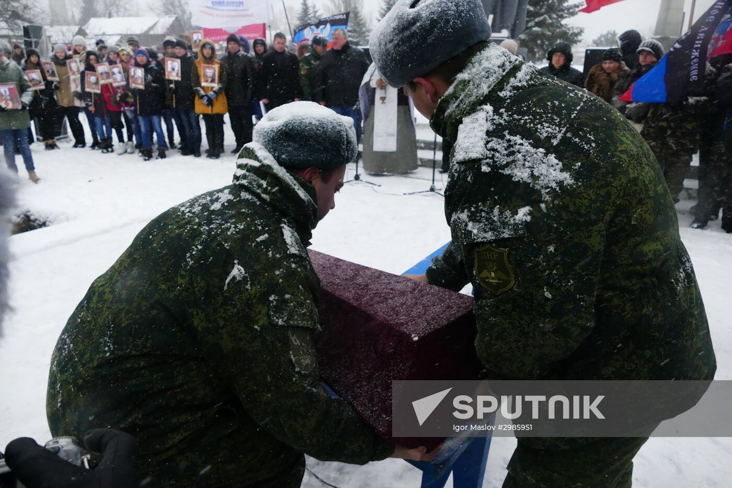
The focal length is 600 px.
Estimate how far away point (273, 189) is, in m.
1.477
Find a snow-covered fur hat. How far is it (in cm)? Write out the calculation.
Pixel: (307, 136)
Edge pixels: (254, 127), (357, 146)
Span in pixels = √((357 - 254)² + (146 - 127)²) = 105 px
Actual span ≈ 27.0 cm
Depth = focal length × actual span / span in pixels = 600 × 27.0 / 105 = 154.3 cm
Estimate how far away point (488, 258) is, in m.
1.267
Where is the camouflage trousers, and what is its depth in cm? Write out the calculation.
Pixel: (573, 462)
Edge pixels: (509, 467), (635, 455)
Span in pixels = √((635 - 509)² + (467 - 455)²) = 127 px
Actual span ≈ 30.9 cm
Depth = focal length × actual span / span in pixels = 600 × 30.9 / 127 = 146.0 cm
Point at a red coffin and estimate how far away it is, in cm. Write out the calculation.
Pixel: (388, 337)
Edge pixels: (309, 252), (476, 378)
Span in pixels = √((476 - 309)² + (378 - 252)²) = 209 px
Actual span ≈ 55.9 cm
Depth = focal length × actual span / span in pixels = 600 × 55.9 / 209 = 160.5 cm
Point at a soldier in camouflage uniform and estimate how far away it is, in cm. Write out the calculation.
Pixel: (219, 327)
Edge pixels: (158, 483), (307, 102)
Span in pixels = √((307 - 158)² + (483 - 102)²) = 409 px
Actual span ≈ 97.2 cm
Depth = focal length × actual span / span in pixels = 600 × 97.2 / 409 = 142.6 cm
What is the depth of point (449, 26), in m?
1.321
